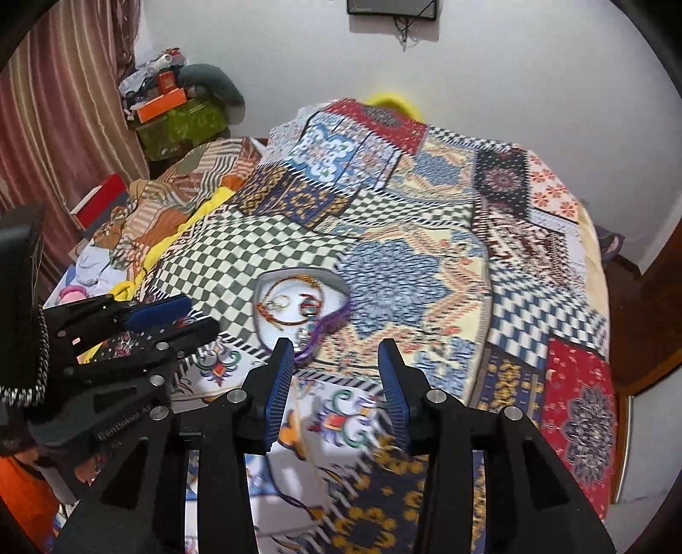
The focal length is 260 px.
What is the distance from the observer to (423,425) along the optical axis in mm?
68

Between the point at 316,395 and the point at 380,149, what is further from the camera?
the point at 380,149

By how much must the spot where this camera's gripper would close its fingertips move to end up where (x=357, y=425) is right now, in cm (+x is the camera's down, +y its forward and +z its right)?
(6.7, 4.0, 1.7)

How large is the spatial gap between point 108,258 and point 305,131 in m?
0.63

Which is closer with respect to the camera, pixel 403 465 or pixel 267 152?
pixel 403 465

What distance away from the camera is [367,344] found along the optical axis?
0.780 feet

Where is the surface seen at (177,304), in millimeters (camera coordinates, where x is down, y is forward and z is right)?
(17, 169, -114)

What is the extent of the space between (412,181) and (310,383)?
436 millimetres

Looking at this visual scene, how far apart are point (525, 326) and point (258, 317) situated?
26.9 cm

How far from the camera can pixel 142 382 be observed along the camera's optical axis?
99mm

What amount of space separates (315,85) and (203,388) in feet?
4.71

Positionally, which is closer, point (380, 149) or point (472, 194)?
point (472, 194)

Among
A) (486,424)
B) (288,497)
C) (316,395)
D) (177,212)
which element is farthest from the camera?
(177,212)

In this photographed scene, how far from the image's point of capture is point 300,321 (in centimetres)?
24.3

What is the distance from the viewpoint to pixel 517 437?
5.2 cm

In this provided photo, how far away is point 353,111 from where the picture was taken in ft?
1.76

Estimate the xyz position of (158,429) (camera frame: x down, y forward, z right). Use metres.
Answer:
(0.044, 0.056, -0.052)

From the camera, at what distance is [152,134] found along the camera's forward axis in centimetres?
108.8

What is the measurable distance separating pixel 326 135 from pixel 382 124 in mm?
176

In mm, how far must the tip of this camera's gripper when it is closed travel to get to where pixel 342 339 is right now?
124

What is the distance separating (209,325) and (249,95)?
5.334 feet

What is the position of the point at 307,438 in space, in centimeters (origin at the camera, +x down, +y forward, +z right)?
(11.2, 16.5, -1.8)

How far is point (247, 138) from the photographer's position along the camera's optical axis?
831mm

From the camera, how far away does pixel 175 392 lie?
208 mm

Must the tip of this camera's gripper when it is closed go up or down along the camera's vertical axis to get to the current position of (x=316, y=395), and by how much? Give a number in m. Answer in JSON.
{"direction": "down", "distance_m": 0.053}

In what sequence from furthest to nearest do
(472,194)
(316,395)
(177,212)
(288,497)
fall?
(177,212) → (472,194) → (316,395) → (288,497)

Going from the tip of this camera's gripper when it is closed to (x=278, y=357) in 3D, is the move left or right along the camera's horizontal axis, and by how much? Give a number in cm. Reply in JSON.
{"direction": "left", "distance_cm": 2.3}
